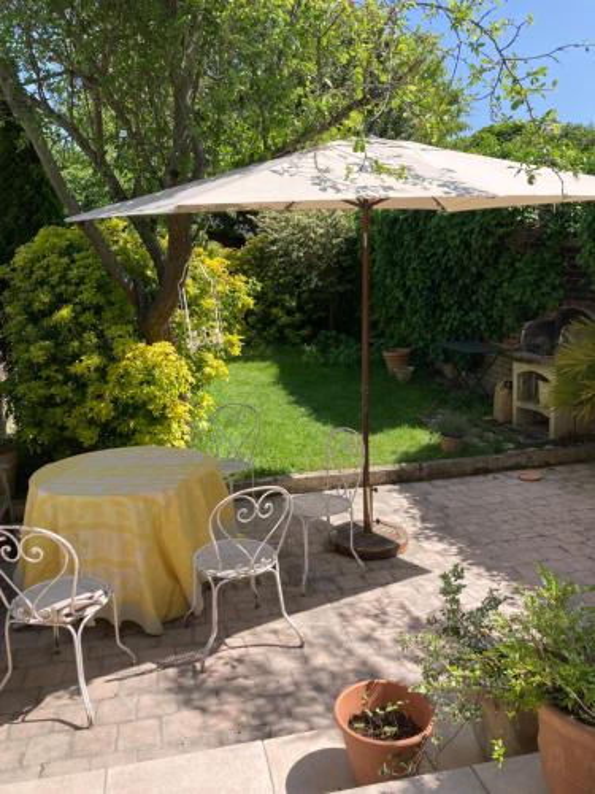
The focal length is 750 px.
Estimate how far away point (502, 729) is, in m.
2.781
